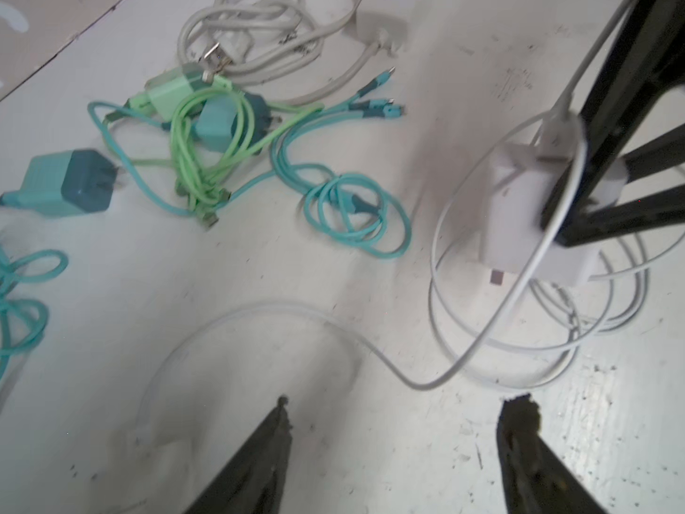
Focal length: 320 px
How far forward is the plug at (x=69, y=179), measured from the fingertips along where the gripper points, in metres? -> approx. 0.165 metres
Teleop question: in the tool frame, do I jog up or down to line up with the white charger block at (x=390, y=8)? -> up
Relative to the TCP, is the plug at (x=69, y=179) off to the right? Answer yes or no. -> no
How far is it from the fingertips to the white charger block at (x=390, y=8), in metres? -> approx. 0.307 metres
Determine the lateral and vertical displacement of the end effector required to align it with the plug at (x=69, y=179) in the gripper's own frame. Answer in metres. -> 0.230 metres left / 0.021 metres up
